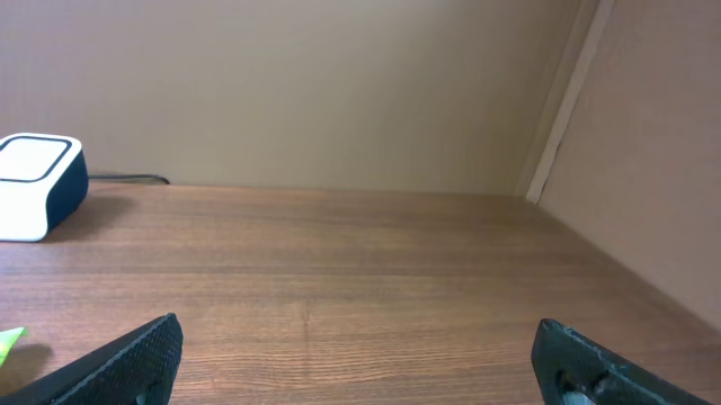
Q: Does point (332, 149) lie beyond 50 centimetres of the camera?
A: yes
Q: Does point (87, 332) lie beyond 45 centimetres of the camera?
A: no
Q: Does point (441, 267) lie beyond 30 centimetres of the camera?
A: yes
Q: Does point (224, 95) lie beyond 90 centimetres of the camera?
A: no
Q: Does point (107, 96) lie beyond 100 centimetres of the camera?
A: no
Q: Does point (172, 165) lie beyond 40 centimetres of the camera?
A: yes
